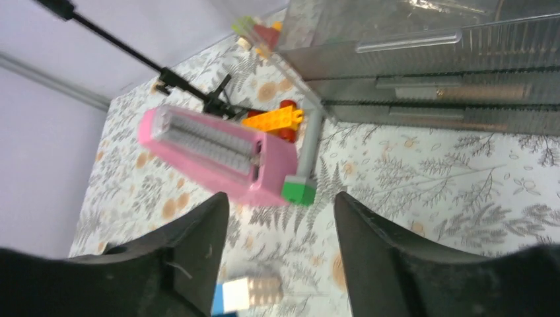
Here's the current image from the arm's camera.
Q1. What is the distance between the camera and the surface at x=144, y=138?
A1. 28.0 centimetres

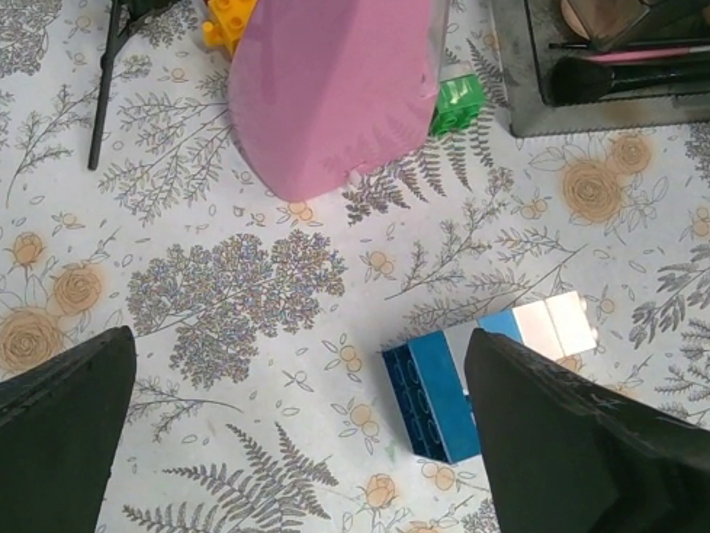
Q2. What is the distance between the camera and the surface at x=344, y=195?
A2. 39.7 centimetres

